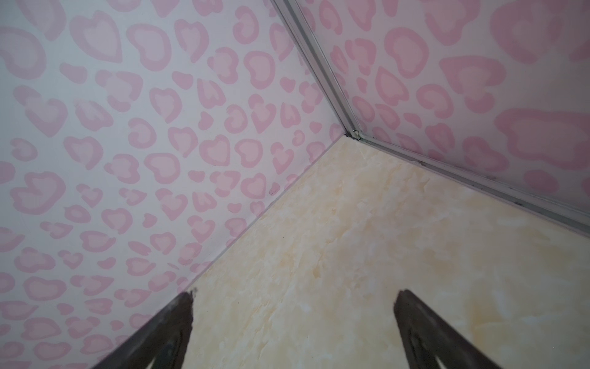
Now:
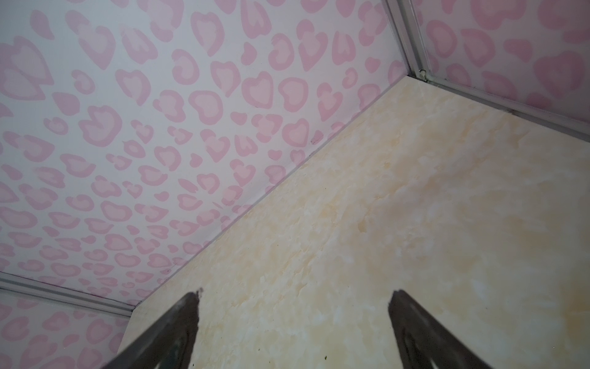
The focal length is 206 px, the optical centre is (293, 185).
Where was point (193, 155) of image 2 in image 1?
[146, 215]
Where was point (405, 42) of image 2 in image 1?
[338, 110]
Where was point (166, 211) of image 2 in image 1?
[111, 280]
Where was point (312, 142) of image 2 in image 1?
[270, 193]
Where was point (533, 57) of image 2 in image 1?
[422, 125]
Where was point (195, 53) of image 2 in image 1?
[153, 120]
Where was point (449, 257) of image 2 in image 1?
[387, 292]
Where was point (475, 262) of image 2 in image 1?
hidden
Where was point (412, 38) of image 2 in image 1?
[343, 107]
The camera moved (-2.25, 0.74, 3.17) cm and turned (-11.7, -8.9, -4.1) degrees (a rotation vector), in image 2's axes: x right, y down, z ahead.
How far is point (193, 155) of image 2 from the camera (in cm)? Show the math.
In image 1: (146, 215)
Lens distortion: small
Corrected for the turn = (146, 215) rotated by (11.7, 8.9, 4.1) degrees = (190, 163)
Parallax in y = 163 - 155 = 8 px, too small to triangulate
Depth ≈ 51.6 cm
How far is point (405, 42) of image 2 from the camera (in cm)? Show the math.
In image 1: (338, 110)
Lens distortion: small, but non-square pixels can throw off triangulation
Depth ≈ 42.6 cm
